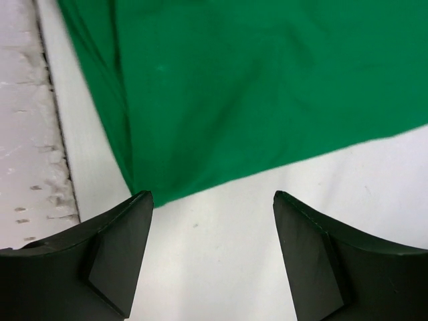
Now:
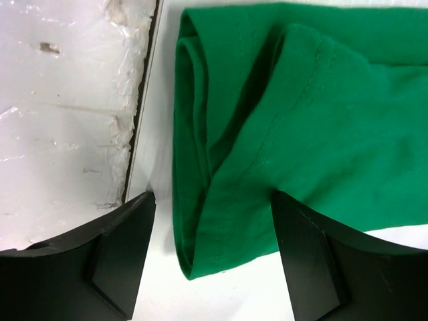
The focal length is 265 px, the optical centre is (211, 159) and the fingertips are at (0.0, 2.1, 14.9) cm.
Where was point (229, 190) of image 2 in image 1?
[145, 110]
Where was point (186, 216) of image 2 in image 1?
[123, 151]
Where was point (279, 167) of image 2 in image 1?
[178, 74]
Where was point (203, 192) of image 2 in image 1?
[127, 118]
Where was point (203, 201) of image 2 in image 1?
[129, 126]
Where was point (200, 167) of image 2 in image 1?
[114, 93]
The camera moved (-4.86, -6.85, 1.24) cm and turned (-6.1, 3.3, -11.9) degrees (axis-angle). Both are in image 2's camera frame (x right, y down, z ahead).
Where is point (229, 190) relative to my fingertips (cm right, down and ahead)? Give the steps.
Match in image 1: (145, 110)
Lens distortion: small
Without the rotation = (145, 110) rotated by (6.1, -3.3, 11.9) degrees = (142, 64)
Shift in y = 64 − 190 = -126 px
Pixels from centre = 64 − 159 = -95 px
Depth = (focal length × move down − pixels from centre × move ahead) / shift = (265 × (-6.85) − (-95) × 1.24) / (-126) = (-1815.25 − (-117.8)) / (-126) = -1697.45 / (-126) = 13.5 cm
Right of the camera = (x − centre x) × depth / focal length = (229 − 211) × 13.5 / 265 = 0.9 cm
Down from the camera = (y − centre y) × depth / focal length = (190 − 159) × 13.5 / 265 = 1.6 cm
Offset = (right, down, depth) − fingertips = (0.9, 1.6, 13.5) − (0.0, 2.1, 14.9) = (0.9, -0.5, -1.4) cm
Between the fingers? maybe
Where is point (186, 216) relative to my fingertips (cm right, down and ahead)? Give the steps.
Match in image 1: (123, 151)
Lens distortion: small
Without the rotation = (123, 151) rotated by (6.1, -3.3, 11.9) degrees = (111, 102)
Shift in y = 102 − 216 = -114 px
Pixels from centre = 102 − 159 = -57 px
Depth = (focal length × move down − pixels from centre × move ahead) / shift = (265 × (-6.85) − (-57) × 1.24) / (-114) = (-1815.25 − (-70.68)) / (-114) = -1744.57 / (-114) = 15.3 cm
Right of the camera = (x − centre x) × depth / focal length = (186 − 211) × 15.3 / 265 = -1.4 cm
Down from the camera = (y − centre y) × depth / focal length = (216 − 159) × 15.3 / 265 = 3.3 cm
Offset = (right, down, depth) − fingertips = (-1.4, 3.3, 15.3) − (0.0, 2.1, 14.9) = (-1.4, 1.2, 0.4) cm
Between the fingers? maybe
